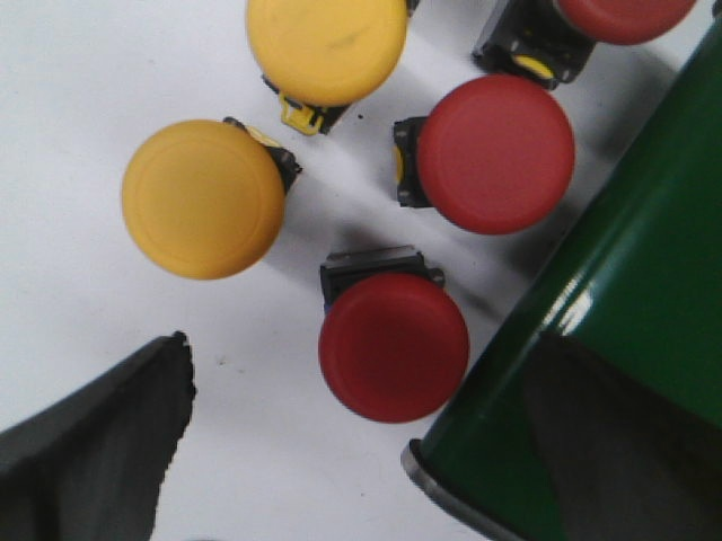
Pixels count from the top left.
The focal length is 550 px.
(1) Suppose a detector swapped the horizontal pixel positions of the yellow button at pixel x=204, y=196 and the red button at pixel x=395, y=335, with x growing rightward. Would the x-value it gives the red button at pixel x=395, y=335 be too large or too small?
Solution: too small
(2) Suppose I rotate this shot 90° clockwise to make it portrait. Will the yellow button at pixel x=204, y=196 sit higher or lower in the frame than the red button at pixel x=395, y=335?
Solution: higher
(3) If the image were displayed upside down on a monitor, which of the red button at pixel x=395, y=335 or the yellow button at pixel x=204, y=196 would a viewer see further up the screen?
Solution: the red button
